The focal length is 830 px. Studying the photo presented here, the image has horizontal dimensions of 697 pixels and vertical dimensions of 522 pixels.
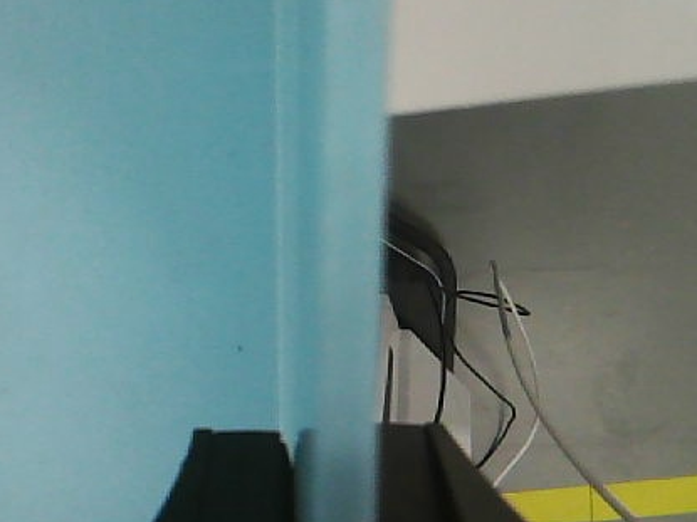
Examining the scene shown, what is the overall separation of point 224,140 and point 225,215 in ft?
0.058

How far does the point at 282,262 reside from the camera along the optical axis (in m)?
0.189

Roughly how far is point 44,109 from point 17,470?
0.089m

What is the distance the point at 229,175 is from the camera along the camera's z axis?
0.194 meters

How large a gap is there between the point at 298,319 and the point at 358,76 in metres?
0.088

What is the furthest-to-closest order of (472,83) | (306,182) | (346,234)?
(472,83) > (306,182) > (346,234)

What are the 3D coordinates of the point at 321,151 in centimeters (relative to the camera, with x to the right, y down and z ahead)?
(-0.3, -1.2, 9.2)

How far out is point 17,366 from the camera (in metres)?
0.201

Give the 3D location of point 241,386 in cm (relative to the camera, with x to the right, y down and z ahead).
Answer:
(-2.6, 3.0, 19.9)

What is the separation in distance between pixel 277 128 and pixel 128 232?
44 millimetres

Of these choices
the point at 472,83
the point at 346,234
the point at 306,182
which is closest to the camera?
the point at 346,234

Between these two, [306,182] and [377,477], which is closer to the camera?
[377,477]

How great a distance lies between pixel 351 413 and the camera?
84 millimetres

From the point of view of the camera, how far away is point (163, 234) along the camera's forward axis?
197 millimetres

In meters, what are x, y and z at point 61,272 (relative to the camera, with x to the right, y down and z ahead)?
(-0.069, 0.003, 0.197)

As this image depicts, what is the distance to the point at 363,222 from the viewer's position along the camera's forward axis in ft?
0.273

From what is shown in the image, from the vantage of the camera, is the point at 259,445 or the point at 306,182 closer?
the point at 259,445

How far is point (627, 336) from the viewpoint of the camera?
1.041 metres

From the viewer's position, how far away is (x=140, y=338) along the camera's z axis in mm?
200

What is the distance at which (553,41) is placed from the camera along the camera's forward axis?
0.319 m

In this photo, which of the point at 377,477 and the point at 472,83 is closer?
the point at 377,477

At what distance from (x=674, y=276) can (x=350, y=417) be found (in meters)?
1.027
